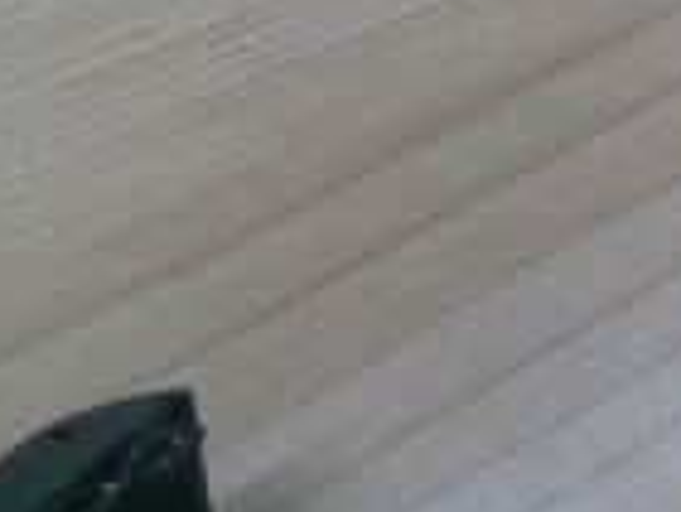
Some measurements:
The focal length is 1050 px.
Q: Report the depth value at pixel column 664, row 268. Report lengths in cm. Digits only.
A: 10.8
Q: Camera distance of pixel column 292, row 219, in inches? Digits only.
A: 4.8
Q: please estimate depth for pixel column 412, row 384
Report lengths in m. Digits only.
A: 0.107
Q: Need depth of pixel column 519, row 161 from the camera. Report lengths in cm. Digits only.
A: 11.9
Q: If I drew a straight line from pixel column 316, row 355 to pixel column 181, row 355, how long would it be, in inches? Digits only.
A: 0.6
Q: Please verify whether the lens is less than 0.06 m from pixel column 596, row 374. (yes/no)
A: no
